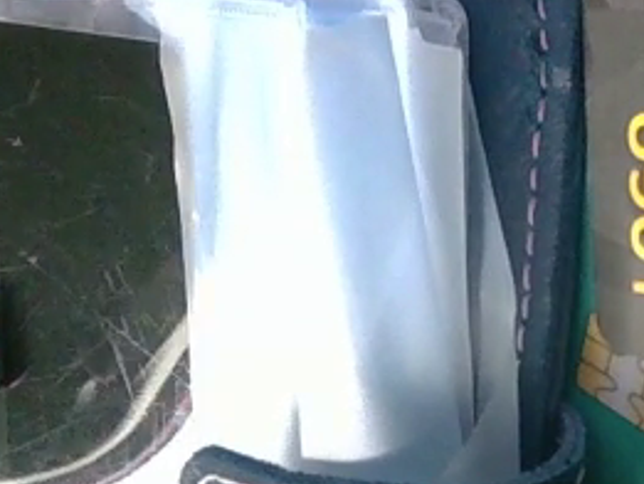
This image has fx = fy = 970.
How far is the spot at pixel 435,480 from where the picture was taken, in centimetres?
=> About 8.9 centimetres
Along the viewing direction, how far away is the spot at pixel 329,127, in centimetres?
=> About 9.1 centimetres
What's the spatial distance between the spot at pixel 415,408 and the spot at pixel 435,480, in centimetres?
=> About 0.7 centimetres
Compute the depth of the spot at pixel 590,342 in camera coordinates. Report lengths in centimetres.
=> About 8.6 centimetres
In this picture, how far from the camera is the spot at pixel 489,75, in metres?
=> About 0.087 metres
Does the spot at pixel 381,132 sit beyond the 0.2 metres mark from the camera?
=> No
